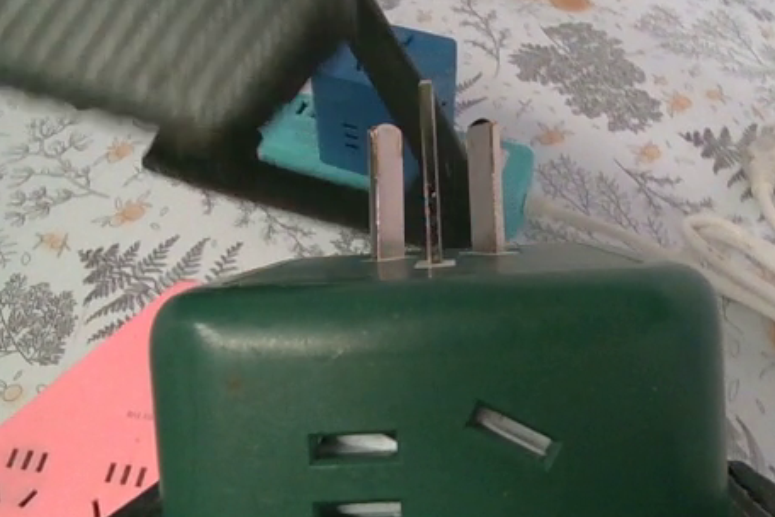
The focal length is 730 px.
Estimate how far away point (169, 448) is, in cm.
6.8
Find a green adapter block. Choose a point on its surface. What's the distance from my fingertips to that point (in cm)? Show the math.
Where the fingertips would meet: at (463, 507), depth ≈ 9.5 cm
Green adapter block: at (442, 427), depth ≈ 6.6 cm
Forward = object depth - fingertip depth = 6.6 - 9.5 = -2.9 cm
Right of the fingertips ≈ -0.2 cm
Down from the fingertips ≈ -1.8 cm
Distance = √(forward² + right² + down²) = √((-2.9)² + (-0.2)² + (-1.8)²) = 3.4 cm
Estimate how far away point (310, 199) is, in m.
0.150
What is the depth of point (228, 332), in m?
0.066
